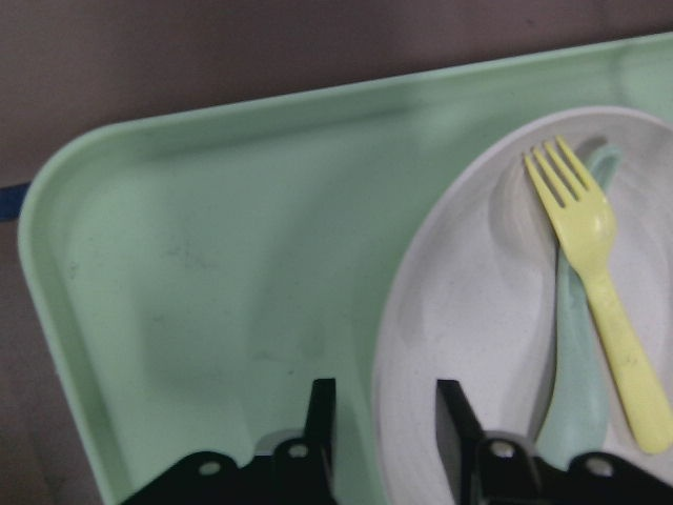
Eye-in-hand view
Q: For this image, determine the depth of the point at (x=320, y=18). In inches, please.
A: 7.0 inches
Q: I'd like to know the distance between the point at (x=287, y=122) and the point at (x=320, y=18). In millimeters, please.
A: 41 millimeters
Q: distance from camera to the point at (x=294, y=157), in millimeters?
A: 174 millimeters
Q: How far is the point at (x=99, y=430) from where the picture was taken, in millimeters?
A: 155 millimeters
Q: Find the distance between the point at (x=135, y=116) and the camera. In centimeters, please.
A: 15.7 centimeters
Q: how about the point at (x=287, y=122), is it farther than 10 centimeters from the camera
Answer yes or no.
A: yes
